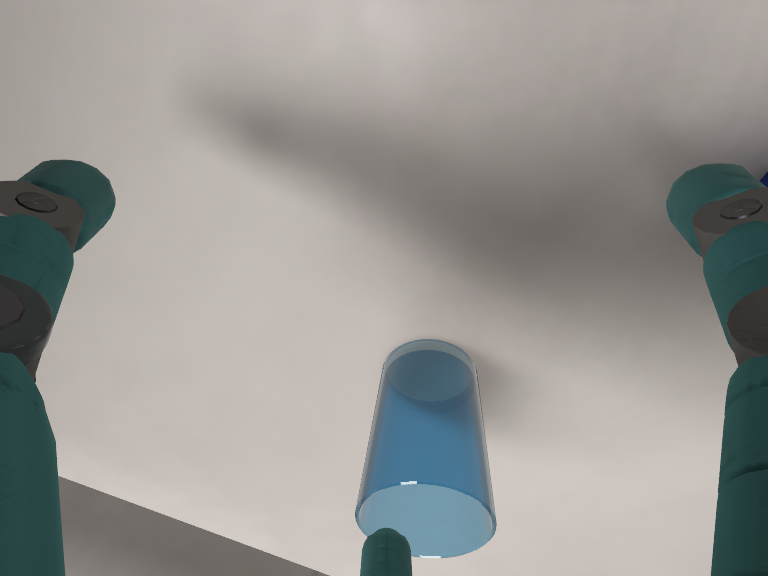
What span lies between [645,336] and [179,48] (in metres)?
0.270

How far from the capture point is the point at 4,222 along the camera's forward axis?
10.1cm

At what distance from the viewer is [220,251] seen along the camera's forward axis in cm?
25.6

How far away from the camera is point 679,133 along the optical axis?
199 mm

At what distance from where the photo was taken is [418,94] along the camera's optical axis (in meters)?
0.200

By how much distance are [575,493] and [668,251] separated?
20.6 cm

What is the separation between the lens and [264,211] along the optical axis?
0.240 metres

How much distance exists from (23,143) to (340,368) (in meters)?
0.203

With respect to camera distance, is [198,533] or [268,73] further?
[198,533]

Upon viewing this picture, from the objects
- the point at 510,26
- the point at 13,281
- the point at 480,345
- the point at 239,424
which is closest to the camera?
the point at 13,281

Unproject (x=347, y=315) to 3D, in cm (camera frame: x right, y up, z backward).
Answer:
(-2.1, -1.6, -27.3)

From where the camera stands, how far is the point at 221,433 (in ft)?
1.148

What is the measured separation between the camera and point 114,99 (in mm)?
214

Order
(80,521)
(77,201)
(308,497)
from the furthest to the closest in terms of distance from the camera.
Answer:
(80,521)
(308,497)
(77,201)

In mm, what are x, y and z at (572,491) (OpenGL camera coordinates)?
(138, -149, -348)

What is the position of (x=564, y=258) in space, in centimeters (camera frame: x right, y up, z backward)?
(9.1, 1.5, -23.8)

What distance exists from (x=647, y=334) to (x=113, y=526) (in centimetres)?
122.5

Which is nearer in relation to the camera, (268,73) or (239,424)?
(268,73)

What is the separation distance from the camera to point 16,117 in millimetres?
224

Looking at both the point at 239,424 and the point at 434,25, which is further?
the point at 239,424

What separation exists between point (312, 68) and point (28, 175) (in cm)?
11.6

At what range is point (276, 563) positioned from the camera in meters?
1.194

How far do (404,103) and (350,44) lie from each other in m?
0.032
